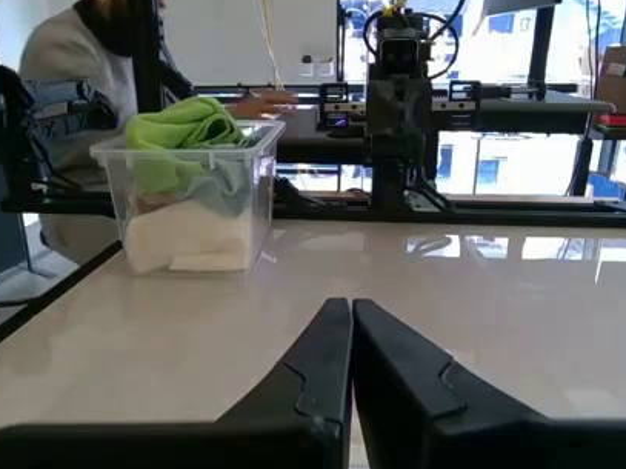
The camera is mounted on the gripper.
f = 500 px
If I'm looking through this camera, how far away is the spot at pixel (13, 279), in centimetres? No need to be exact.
About 250 cm.

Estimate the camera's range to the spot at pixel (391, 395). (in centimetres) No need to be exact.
7 cm or so.

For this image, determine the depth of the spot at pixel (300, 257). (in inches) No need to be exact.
24 in from the camera.

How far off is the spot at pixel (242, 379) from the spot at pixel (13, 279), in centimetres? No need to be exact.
~257 cm

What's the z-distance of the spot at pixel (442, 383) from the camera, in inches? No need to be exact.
Estimated at 3 in.

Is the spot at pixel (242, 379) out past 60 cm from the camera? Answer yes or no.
no

